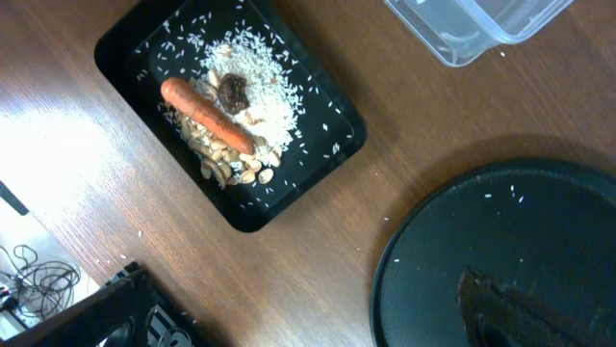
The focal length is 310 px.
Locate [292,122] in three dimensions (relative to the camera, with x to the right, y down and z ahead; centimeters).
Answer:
(-2.0, -6.0, 37.1)

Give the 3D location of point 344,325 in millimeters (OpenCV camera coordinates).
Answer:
(45, 194, 399)

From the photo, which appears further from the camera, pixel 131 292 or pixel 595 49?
pixel 595 49

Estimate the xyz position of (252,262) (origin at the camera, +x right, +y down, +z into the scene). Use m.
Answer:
(-0.071, 0.111, 0.394)

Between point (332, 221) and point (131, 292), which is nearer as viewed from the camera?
point (131, 292)

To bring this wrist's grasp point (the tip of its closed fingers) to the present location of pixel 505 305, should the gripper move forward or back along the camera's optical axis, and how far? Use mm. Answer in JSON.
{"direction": "back", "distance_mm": 22}

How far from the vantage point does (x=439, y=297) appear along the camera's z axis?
1.273ft

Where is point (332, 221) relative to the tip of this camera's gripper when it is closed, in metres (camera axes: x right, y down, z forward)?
(0.030, 0.024, 0.291)

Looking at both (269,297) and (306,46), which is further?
(269,297)

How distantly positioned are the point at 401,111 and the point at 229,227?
25.3 centimetres

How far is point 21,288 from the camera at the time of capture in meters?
1.245

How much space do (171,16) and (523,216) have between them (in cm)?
48.1

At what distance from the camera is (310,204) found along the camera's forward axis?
385mm

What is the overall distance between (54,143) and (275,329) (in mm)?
364

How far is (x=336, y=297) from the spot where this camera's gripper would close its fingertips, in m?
0.327

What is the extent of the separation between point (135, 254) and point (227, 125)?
0.686 ft

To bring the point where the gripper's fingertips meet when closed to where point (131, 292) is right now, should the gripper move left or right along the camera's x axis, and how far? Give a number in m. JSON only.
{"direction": "left", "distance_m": 0.047}

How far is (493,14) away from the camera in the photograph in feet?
1.153

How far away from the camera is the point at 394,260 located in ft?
1.252

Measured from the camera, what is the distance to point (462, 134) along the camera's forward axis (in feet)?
1.216

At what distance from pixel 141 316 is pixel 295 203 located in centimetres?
29.9

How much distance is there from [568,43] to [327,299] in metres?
0.416

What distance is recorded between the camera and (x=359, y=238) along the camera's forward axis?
38.7cm

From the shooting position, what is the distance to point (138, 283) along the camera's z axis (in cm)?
8.7

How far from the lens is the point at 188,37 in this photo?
0.365 metres
